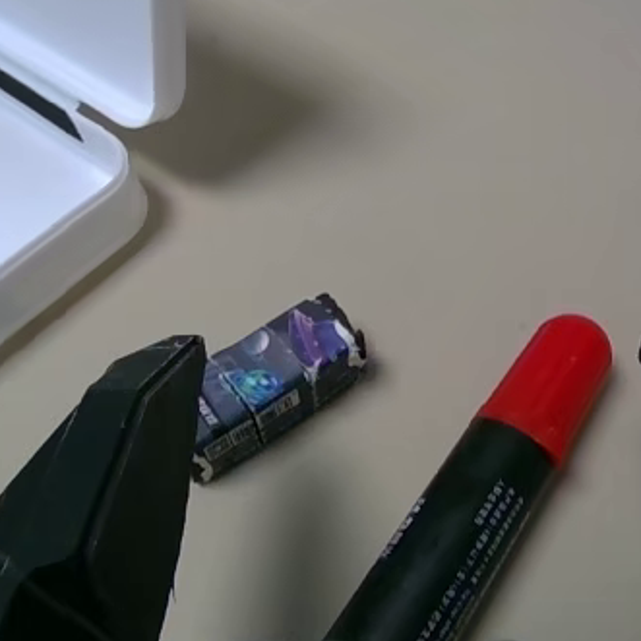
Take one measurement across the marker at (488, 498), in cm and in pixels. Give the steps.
Actual span ≈ 1.7 cm
Opposite edges: (441, 467), (526, 524)
Apparent span = sqrt((526 - 441)^2 + (524 - 467)^2) = 102 px
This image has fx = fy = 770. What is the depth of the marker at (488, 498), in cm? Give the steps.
Depth = focal length * actual span / apparent span = 770 * 1.7 / 102 = 12.8 cm
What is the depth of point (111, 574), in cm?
8.2
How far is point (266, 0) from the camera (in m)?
0.236
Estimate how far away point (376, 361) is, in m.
0.159
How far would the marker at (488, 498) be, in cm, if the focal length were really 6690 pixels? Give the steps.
Depth = focal length * actual span / apparent span = 6690 * 1.7 / 102 = 111.5 cm
